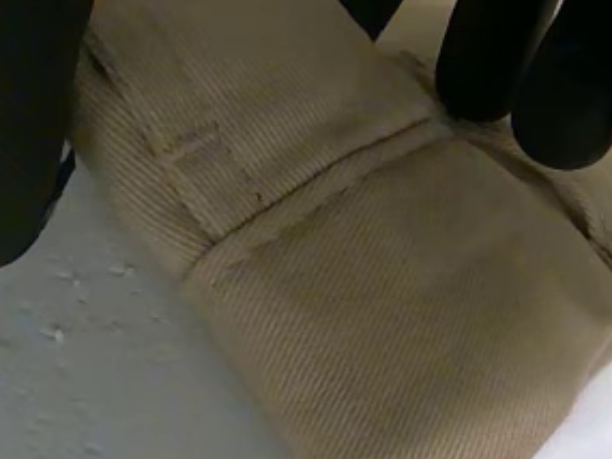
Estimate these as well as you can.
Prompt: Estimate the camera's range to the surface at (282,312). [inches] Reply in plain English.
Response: The surface at (282,312) has a depth from the camera of 4.4 in.

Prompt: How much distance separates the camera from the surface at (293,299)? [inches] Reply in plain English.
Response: The range from the camera to the surface at (293,299) is 4.4 in.

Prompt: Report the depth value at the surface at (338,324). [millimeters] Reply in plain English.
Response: Measured from the camera, the surface at (338,324) is 113 mm away.

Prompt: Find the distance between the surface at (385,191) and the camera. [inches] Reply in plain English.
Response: The surface at (385,191) sits 4.8 in from the camera.

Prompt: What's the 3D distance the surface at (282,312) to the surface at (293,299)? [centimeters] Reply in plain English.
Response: The actual distance between the surface at (282,312) and the surface at (293,299) is close to 0.2 cm.

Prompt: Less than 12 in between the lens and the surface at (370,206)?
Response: yes

